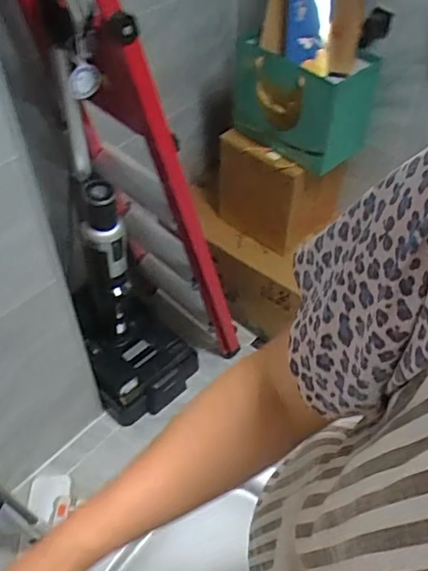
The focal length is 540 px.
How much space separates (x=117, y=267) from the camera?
55.18 inches

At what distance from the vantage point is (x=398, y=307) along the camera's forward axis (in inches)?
10.29

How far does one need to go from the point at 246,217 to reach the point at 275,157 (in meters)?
0.325

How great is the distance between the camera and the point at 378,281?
0.279 meters

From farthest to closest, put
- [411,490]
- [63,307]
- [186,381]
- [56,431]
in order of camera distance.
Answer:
[186,381] → [56,431] → [63,307] → [411,490]

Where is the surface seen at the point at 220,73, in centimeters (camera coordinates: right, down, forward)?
(2.4, -69.6, 180.9)

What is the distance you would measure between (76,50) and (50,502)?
109.3 cm

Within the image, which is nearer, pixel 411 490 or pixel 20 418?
pixel 411 490

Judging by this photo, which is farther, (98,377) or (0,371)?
(98,377)

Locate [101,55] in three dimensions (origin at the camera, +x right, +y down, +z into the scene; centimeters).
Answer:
(-18.6, -38.3, 93.5)

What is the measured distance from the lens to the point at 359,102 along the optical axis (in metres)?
1.300

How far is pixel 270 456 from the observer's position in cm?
42.5

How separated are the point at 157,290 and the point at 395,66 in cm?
101.3

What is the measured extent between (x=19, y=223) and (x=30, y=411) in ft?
1.818

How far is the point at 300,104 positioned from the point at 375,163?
0.325m

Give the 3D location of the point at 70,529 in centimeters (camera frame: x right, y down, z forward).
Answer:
(-9.8, 16.8, 37.7)

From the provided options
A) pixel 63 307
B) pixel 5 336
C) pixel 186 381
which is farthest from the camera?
pixel 186 381

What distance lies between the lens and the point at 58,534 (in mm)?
376

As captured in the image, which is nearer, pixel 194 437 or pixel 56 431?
pixel 194 437

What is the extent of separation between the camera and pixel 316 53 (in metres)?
1.291

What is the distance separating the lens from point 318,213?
1.627 meters

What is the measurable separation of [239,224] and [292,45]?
58.0cm

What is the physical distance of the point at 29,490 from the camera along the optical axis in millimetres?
1444
